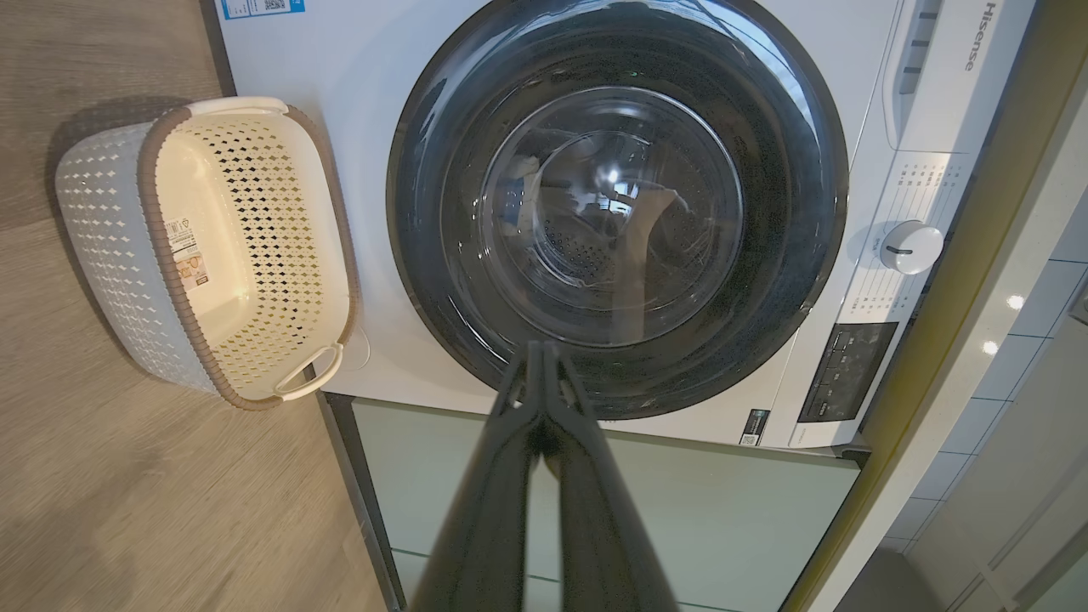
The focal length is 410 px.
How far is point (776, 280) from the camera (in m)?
0.421
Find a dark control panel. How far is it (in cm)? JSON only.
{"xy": [849, 369], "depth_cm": 48.0}
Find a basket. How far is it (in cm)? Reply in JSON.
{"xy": [110, 221], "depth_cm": 31.4}
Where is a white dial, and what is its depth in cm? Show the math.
Pixel: (912, 246)
Edges: (899, 272), (922, 222)
Span in the image = √((922 - 899)² + (272 - 222)²) = 55 px
True span ≈ 5.3 cm
Distance = focal length · true span / span in the image = 410 · 5.3 / 55 = 39.5 cm
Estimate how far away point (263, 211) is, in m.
0.505
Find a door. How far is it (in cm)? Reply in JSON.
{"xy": [791, 169], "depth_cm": 38.0}
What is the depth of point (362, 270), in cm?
54.8
